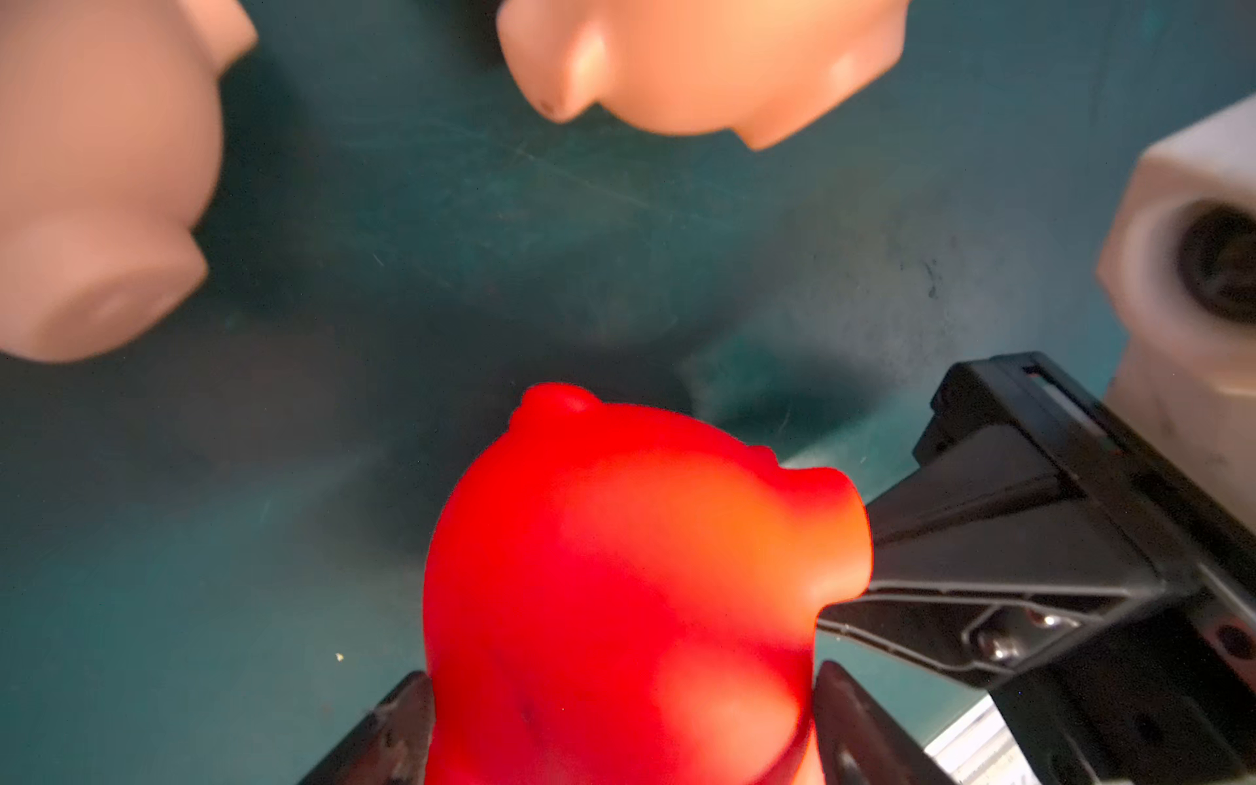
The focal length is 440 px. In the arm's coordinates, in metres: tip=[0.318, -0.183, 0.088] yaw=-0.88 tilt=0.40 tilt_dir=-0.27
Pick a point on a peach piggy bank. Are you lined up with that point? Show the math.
Peach piggy bank: at (638, 562)
Spot straight below the gripper: (621, 655)
Gap right in the picture ≈ 0.001 m
Gap up in the picture ≈ 0.025 m
Picture right, in the arm's axes = (cos(yaw), sin(yaw)) = (cos(-0.88), sin(-0.88)) = (0.637, -0.771)
Picture up, in the arm's axes = (-sin(yaw), cos(yaw)) = (0.771, 0.637)
Move = gap right × picture right + gap up × picture up = 0.001 × (0.637, -0.771) + 0.025 × (0.771, 0.637) = (0.020, 0.015) m
Goal = tip + move = (0.318, -0.183) + (0.020, 0.015) = (0.338, -0.168) m
Length of the move = √(0.020² + 0.015²) = 0.025 m
Lined up (within 0.02 m)? 0.025 ≥ 0.02, so no
